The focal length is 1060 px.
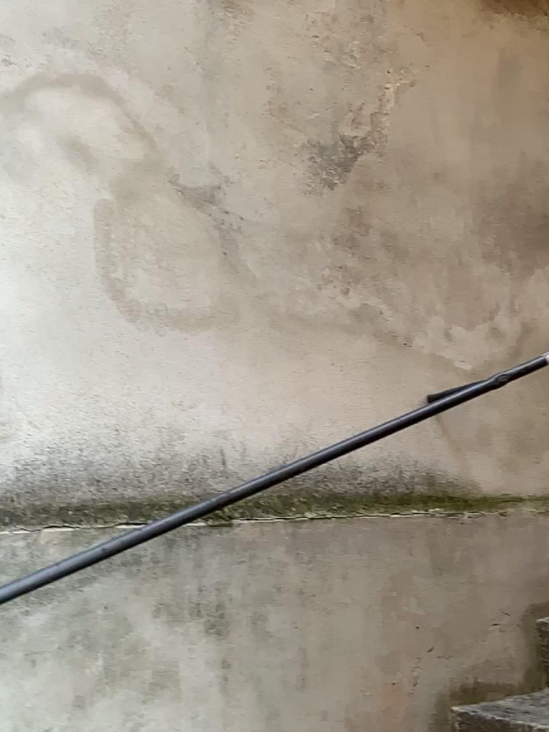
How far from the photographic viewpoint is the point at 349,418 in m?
2.41

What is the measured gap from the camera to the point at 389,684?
2.27 metres

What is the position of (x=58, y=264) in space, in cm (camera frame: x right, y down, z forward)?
(-43, -20, 212)

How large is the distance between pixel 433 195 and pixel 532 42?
0.66 m

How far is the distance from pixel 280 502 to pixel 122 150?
32.0 inches

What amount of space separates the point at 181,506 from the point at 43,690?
0.44m

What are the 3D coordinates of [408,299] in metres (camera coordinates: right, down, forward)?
(0.33, -0.16, 2.62)

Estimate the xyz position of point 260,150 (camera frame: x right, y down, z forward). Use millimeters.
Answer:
(-32, -496, 2475)

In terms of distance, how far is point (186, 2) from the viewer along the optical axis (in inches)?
95.3

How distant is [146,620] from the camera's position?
1.99m

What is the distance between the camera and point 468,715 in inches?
89.5

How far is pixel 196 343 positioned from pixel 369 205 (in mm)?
644

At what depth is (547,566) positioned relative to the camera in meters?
2.61

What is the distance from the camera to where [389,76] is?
108 inches

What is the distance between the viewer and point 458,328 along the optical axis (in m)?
2.67

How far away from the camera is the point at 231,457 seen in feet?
7.27
